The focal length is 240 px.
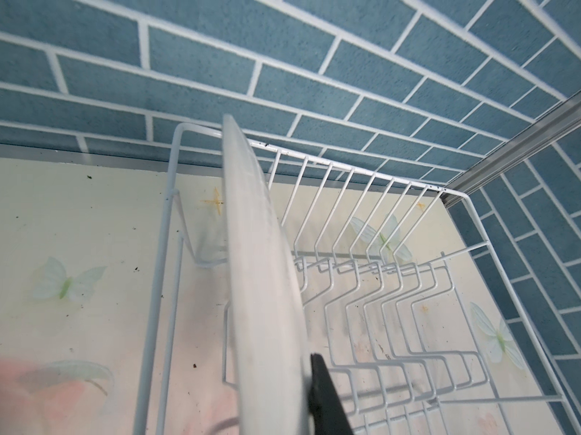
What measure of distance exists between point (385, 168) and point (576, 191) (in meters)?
0.302

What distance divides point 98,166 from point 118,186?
0.029 metres

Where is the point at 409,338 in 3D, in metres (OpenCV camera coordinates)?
(0.155, 0.147, 0.309)

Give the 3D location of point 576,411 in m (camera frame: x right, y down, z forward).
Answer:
(0.464, 0.295, 0.373)

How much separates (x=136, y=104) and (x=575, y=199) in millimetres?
636

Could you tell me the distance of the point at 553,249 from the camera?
0.410 m

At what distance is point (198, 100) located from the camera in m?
0.255

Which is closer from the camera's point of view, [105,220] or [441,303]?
[105,220]

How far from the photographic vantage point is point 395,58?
26.2 centimetres

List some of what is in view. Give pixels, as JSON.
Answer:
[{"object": "white wire dish rack", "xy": [373, 180]}]

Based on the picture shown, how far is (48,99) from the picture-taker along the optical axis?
225 mm

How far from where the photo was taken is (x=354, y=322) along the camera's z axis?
0.943 ft

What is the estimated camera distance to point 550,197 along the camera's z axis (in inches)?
16.43

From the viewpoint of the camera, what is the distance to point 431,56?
0.883ft

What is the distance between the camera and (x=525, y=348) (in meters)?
0.436

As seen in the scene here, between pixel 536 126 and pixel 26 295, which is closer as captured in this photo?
pixel 26 295

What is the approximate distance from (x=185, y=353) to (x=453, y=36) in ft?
1.267
